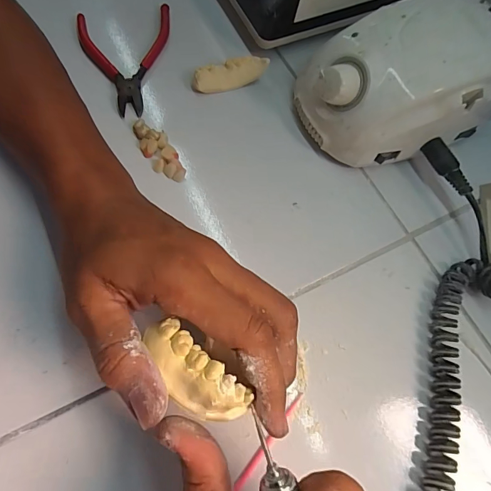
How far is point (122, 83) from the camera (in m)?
0.33
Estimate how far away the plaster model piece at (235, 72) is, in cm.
32.8
